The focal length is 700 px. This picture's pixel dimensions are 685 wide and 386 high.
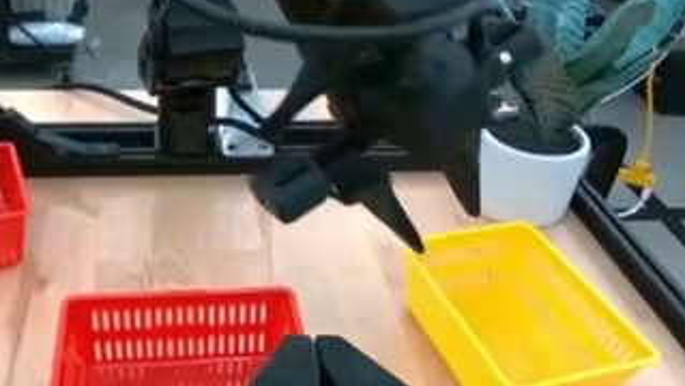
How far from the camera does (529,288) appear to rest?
21.48 inches

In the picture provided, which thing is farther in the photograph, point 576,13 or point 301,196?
point 576,13

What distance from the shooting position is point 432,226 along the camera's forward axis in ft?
2.10

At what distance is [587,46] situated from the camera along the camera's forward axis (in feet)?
1.90

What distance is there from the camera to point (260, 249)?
22.69 inches

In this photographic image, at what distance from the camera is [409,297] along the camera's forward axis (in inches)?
20.85

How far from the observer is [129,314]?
0.43 meters

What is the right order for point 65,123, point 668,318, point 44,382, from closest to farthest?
point 44,382 < point 668,318 < point 65,123

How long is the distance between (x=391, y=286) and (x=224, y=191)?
0.18 m

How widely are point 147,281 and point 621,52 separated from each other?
1.344 ft

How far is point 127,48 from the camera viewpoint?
2771mm

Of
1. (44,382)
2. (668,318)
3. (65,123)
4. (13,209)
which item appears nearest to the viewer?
(44,382)

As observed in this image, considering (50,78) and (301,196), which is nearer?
(301,196)

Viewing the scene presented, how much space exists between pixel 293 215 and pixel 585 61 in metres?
0.31

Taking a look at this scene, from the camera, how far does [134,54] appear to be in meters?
2.72

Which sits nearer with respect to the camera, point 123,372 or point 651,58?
point 123,372

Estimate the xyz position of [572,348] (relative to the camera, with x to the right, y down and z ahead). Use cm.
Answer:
(15.8, 11.0, 50.5)

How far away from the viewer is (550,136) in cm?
64.0

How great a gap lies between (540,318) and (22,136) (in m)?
0.46

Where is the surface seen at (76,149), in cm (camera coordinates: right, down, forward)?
(-24.8, -4.2, 62.2)

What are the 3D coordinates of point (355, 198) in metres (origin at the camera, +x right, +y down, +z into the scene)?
(0.006, 0.004, 0.403)

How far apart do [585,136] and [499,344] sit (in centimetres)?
23.2

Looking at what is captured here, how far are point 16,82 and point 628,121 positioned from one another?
7.521ft
